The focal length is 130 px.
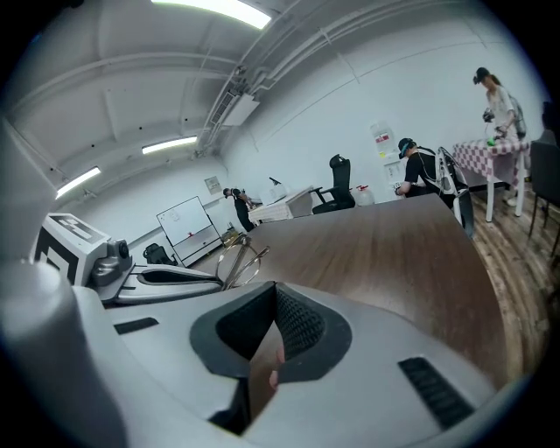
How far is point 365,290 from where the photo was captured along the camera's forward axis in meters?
0.224

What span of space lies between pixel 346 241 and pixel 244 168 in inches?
151.03

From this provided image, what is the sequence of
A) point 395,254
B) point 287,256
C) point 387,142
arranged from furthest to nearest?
point 387,142 > point 287,256 > point 395,254

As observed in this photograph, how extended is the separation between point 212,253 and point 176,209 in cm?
170.0

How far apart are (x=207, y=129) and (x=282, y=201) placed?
277.8 cm

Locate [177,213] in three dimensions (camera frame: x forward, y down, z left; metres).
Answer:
(2.942, -0.154, 2.544)

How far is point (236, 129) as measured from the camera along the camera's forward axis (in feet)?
10.584

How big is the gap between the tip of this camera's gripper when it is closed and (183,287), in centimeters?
8.3

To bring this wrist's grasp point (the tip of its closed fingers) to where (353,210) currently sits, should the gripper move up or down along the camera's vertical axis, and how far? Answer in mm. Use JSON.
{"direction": "up", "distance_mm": 96}

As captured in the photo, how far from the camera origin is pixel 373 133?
144.6cm

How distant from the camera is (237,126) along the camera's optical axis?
3.152 meters

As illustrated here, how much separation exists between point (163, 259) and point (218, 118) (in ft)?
11.232

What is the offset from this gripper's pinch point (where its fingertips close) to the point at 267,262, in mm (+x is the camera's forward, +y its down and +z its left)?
(420, 123, 30)

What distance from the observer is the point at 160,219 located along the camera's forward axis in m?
2.678

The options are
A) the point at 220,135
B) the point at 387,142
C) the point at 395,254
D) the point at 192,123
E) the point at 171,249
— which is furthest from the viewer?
the point at 220,135

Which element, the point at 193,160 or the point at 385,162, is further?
the point at 193,160

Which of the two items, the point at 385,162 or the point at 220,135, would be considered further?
the point at 220,135

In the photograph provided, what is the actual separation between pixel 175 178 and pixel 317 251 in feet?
14.483

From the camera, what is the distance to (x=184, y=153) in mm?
3142

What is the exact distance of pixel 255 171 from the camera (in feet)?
11.432

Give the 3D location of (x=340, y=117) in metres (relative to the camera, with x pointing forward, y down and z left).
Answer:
(1.689, -1.626, -1.035)

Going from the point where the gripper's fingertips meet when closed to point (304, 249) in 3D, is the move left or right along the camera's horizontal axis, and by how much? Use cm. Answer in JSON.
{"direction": "right", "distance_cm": 11.5}

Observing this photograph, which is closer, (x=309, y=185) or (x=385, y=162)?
(x=385, y=162)

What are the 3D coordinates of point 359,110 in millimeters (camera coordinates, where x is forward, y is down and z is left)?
(1466, -1640, -1254)

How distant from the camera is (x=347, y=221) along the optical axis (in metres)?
0.522

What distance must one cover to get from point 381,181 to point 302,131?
1649 millimetres
